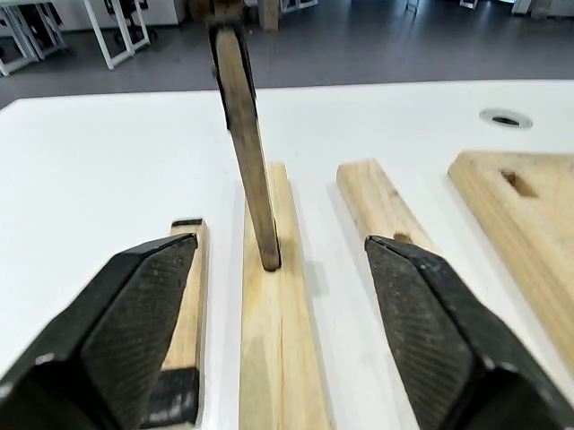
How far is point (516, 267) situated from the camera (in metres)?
0.171

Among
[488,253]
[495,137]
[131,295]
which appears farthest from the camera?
[495,137]

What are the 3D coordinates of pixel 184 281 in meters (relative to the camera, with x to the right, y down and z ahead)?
(-0.034, 0.017, 0.089)

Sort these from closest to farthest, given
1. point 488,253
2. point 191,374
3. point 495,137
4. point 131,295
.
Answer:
1. point 131,295
2. point 191,374
3. point 488,253
4. point 495,137

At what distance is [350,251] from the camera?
0.192 metres

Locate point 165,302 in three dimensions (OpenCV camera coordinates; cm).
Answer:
(-3.4, 2.0, 7.5)

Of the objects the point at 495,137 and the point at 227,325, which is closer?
the point at 227,325

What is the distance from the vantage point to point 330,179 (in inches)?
9.84

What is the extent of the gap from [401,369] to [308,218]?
0.152 meters

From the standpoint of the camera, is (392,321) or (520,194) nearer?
(392,321)

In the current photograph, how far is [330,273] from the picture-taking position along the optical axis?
7.06 inches

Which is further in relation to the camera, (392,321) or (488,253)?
(488,253)

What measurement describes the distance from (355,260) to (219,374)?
0.356 ft

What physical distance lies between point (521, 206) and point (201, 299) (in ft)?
0.709

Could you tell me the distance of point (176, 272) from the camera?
3.29 inches

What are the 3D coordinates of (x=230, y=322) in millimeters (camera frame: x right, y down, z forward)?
(-33, 55, 159)

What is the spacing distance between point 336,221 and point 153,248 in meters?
0.158

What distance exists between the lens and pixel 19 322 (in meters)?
0.162

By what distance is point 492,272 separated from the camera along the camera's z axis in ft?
0.576

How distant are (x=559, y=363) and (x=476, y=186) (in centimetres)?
12.4

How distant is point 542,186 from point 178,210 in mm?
278

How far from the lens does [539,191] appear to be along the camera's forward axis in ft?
0.634

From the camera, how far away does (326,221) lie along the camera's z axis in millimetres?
213
